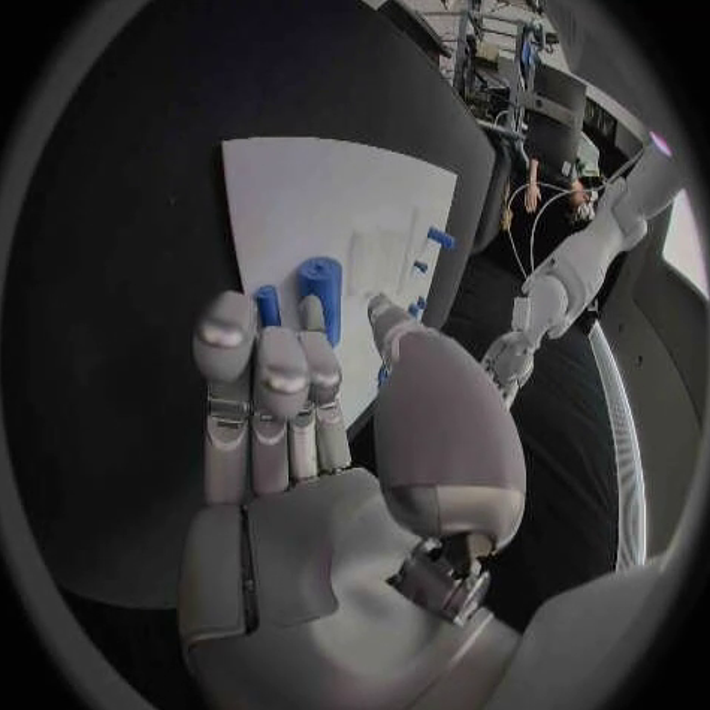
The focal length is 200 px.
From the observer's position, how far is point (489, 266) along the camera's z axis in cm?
203.7

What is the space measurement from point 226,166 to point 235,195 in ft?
0.049

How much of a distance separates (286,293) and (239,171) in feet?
0.272

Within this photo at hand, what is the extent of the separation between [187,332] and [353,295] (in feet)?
0.542

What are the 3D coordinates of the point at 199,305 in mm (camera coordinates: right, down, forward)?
(-104, -26, 109)

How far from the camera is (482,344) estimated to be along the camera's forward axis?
1.240 metres

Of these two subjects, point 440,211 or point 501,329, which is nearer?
point 440,211

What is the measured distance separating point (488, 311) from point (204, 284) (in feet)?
6.096

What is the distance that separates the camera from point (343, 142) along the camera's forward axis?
0.126 meters

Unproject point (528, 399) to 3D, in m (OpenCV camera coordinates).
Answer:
(1.116, 0.231, 1.004)

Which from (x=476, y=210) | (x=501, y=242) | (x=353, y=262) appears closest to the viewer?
(x=353, y=262)

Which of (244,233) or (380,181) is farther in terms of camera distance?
(380,181)

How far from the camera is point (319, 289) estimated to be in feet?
0.471

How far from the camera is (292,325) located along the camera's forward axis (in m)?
0.172

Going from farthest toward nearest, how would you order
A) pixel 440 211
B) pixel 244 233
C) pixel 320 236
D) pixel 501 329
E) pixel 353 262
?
pixel 501 329, pixel 440 211, pixel 353 262, pixel 320 236, pixel 244 233

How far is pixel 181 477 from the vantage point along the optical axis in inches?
5.77

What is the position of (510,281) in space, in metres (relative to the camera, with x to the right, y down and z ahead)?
(1.838, -0.690, 1.908)

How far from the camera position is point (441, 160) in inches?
9.44

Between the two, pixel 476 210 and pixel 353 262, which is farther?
pixel 476 210

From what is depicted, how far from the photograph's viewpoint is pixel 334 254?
0.574 feet

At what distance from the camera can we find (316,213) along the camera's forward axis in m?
0.141

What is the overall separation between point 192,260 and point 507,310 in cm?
211.3
